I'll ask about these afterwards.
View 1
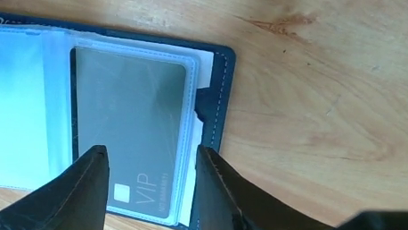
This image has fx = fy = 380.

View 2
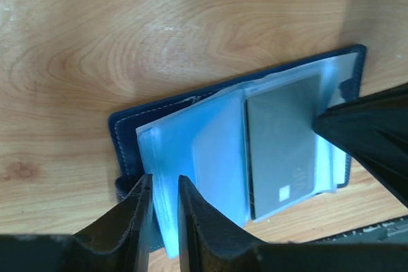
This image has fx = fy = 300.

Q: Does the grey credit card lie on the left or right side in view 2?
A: right
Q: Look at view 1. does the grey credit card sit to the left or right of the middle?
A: left
